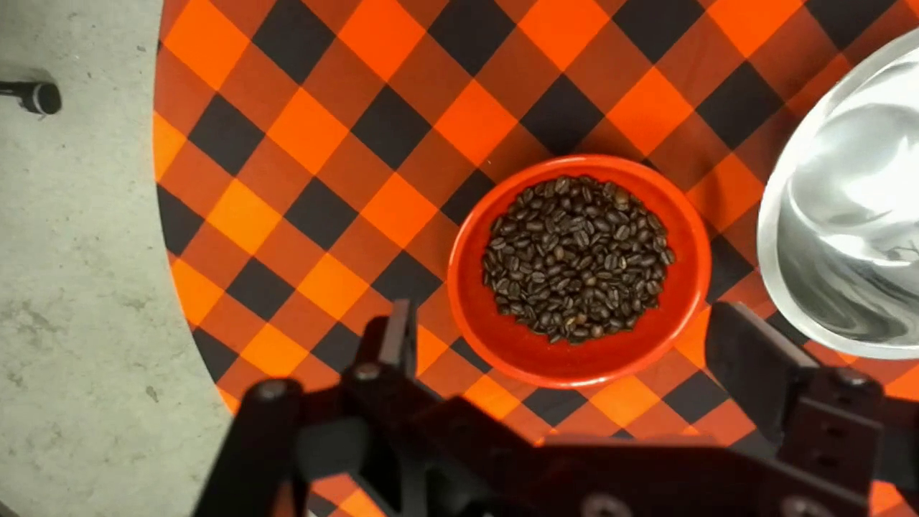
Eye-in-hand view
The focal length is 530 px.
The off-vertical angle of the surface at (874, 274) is 50 deg.
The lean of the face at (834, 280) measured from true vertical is 43 deg.
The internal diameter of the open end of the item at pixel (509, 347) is 6 inches.
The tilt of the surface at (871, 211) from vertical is 77 deg.
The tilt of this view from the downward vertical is 25 deg.
